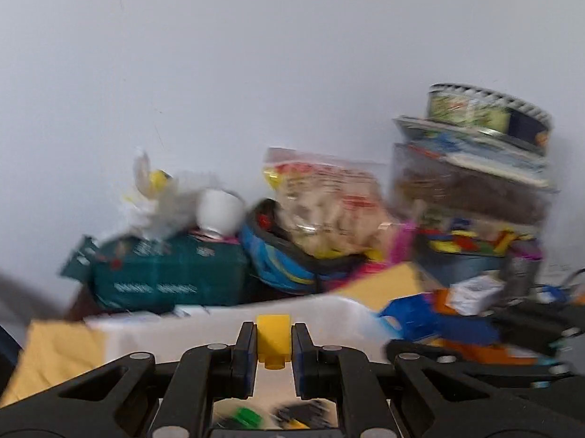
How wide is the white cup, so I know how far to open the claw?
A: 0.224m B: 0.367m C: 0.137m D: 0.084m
D
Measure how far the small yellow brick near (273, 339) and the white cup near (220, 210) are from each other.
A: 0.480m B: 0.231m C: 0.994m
A
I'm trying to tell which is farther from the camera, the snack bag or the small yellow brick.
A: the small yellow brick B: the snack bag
B
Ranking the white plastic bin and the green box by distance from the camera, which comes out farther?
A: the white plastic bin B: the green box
B
